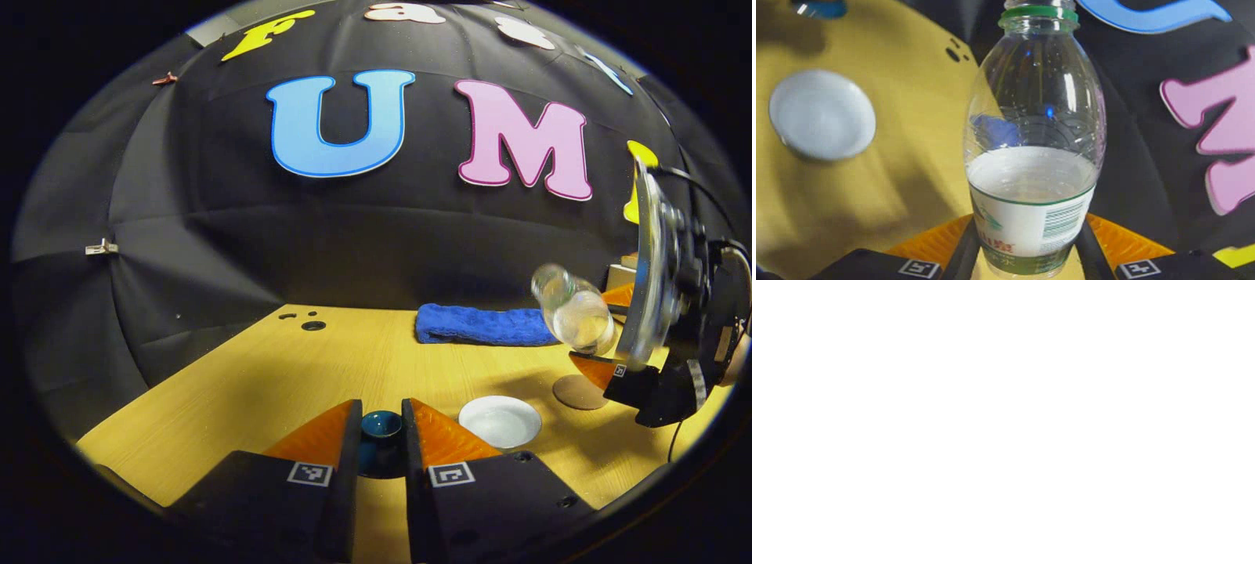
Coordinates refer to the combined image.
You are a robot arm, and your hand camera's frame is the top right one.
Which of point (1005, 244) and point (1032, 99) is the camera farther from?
point (1005, 244)
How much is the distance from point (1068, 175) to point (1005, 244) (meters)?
0.053 m
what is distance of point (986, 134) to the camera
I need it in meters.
0.093 m
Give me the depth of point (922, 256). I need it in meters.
0.093 m
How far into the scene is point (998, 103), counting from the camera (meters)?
0.089 m
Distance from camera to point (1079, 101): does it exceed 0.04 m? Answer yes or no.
yes
